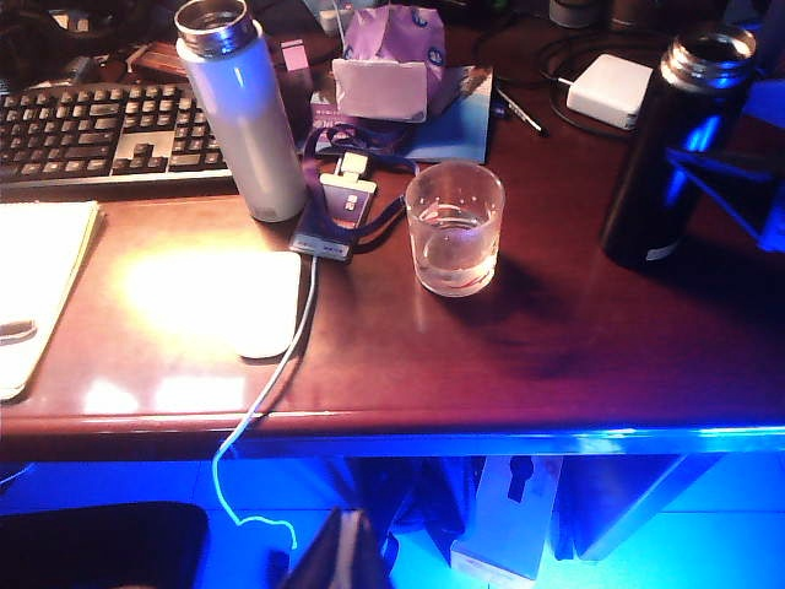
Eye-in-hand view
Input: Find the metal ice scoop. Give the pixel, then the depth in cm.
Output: no metal ice scoop in view
